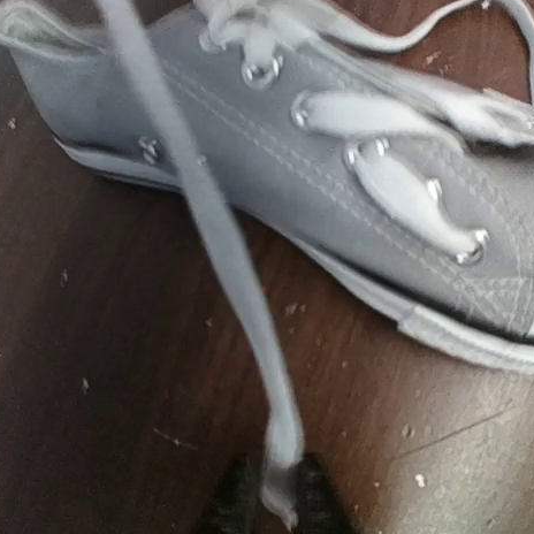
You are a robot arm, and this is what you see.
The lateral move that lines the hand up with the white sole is 4 cm right.
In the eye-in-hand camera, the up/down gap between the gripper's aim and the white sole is 3 cm up.
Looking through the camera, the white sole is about 10 cm away.
